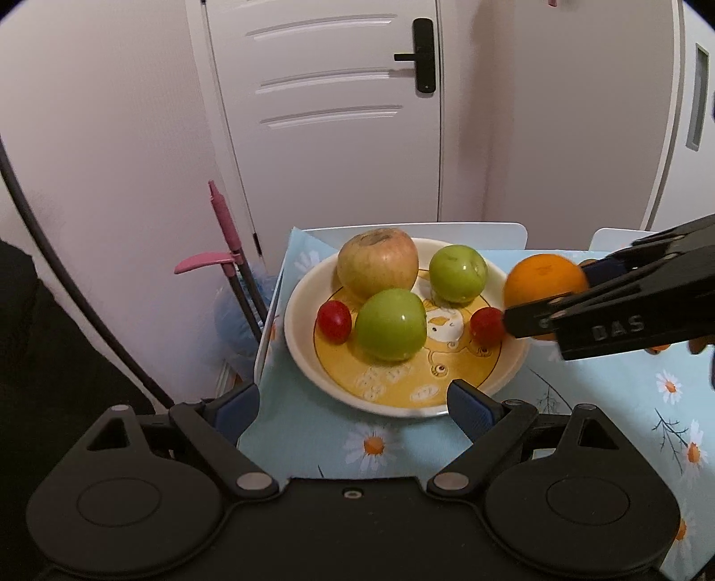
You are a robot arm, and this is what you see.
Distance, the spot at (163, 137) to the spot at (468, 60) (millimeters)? 992 millimeters.
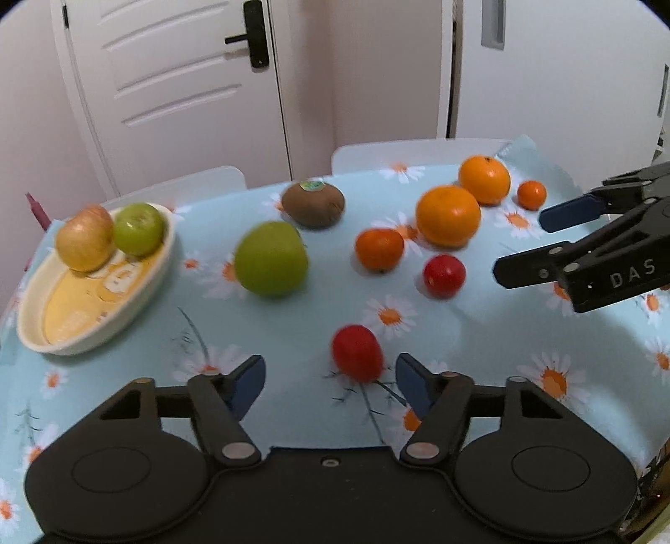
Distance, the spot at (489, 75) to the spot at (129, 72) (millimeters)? 1158 millimeters.
